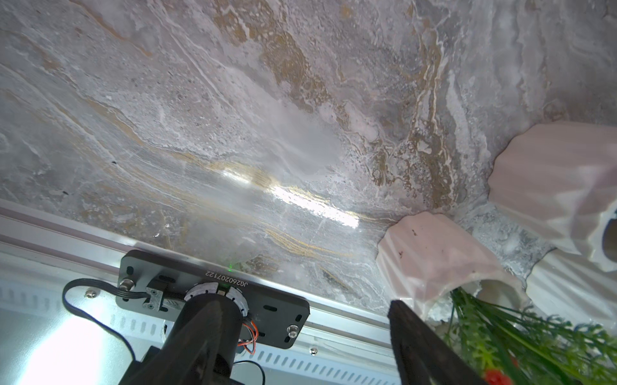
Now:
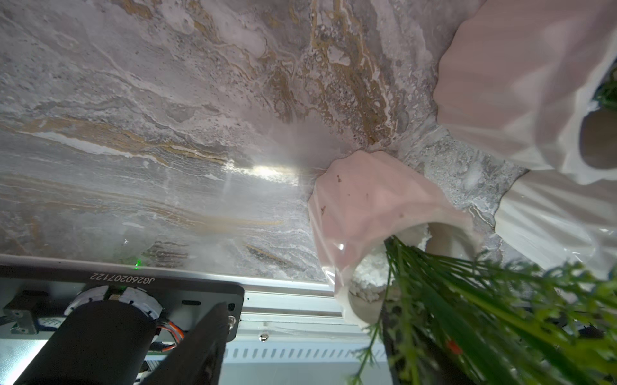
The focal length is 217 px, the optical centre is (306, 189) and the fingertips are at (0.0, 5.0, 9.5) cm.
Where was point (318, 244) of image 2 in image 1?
[394, 279]
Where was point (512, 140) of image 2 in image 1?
[551, 229]
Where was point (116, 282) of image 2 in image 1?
[222, 281]
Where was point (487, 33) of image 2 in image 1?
[536, 152]
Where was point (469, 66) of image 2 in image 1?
[521, 170]
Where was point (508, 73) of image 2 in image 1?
[552, 186]
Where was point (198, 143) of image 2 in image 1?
[313, 190]
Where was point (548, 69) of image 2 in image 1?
[581, 192]
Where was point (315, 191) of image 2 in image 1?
[387, 236]
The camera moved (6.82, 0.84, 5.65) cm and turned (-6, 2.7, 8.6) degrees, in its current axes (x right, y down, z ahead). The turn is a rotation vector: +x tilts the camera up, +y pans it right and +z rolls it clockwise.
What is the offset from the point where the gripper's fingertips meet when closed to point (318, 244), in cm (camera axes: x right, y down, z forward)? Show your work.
In image 1: (394, 279)
Lens distortion: small
Without the rotation = (394, 279) rotated by (6, -2.7, -8.6) degrees = (390, 240)
Shift in x = 390 - 318 = 72 px
Pixels from centre = 390 - 306 = 84 px
Depth = (focal length * move right - pixels from centre * move ahead) / shift = (217 * 6.82 - 84 * 5.65) / 72 = (1479.94 - 474.6) / 72 = 1005.34 / 72 = 14.0 cm
Right of the camera ≈ 0.8 cm
Down from the camera ≈ 3.3 cm
From the fingertips = (right, down, depth) - fingertips = (0.8, 3.3, 14.0) - (0.0, 5.0, 9.5) = (0.8, -1.7, 4.5) cm
Is that point where the fingertips would close? no
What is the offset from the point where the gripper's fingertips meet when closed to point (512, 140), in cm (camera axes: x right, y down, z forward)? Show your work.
In image 1: (551, 229)
Lens distortion: small, but non-square pixels can throw off triangulation
Depth ≈ 11.3 cm
Right of the camera ≈ 10.8 cm
Down from the camera ≈ -2.4 cm
From the fingertips = (right, down, depth) - fingertips = (10.8, -2.4, 11.3) - (0.0, 5.0, 9.5) = (10.8, -7.4, 1.8) cm
Is that point where the fingertips would close? no
